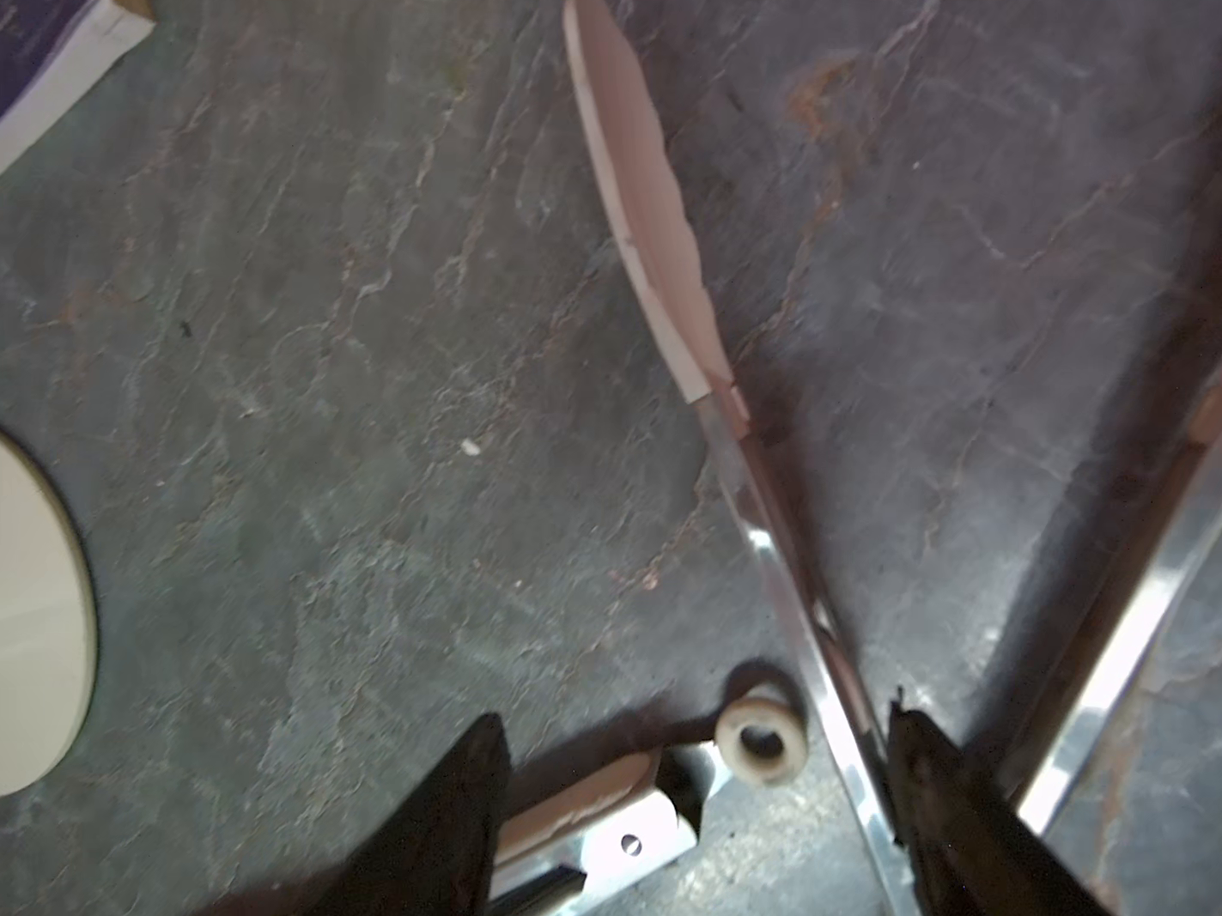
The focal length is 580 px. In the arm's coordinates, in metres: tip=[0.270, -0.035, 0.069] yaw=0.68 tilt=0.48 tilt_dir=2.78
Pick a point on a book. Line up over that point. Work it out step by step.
Book: at (14, 2)
Going straight down, the gripper lands at: (755, 611)
Gap right in the picture ≈ -0.238 m
Gap up in the picture ≈ 0.169 m
Picture right, in the arm's axes = (cos(yaw), sin(yaw)) = (cos(0.68), sin(0.68)) = (0.778, 0.629)
Picture up, in the arm's axes = (-sin(yaw), cos(yaw)) = (-0.629, 0.778)
Move = gap right × picture right + gap up × picture up = -0.238 × (0.778, 0.629) + 0.169 × (-0.629, 0.778) = (-0.291, -0.018) m
Target = tip + move = (0.270, -0.035) + (-0.291, -0.018) = (-0.021, -0.053) m
Distance to move = √((-0.291)² + (-0.018)²) = 0.292 m
Lined up to begin with (within 0.02 m)? 0.292 ≥ 0.02, so no
